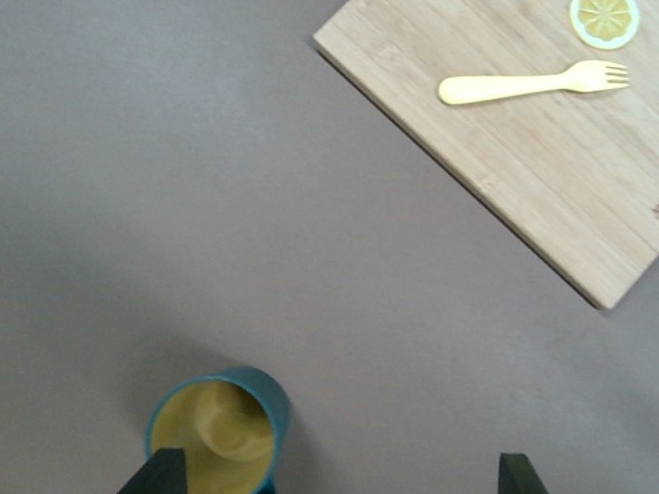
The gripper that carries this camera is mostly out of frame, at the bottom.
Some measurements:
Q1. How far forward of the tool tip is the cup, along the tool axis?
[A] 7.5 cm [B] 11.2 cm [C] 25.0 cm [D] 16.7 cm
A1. C

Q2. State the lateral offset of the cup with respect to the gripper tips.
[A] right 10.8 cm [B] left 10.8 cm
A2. B

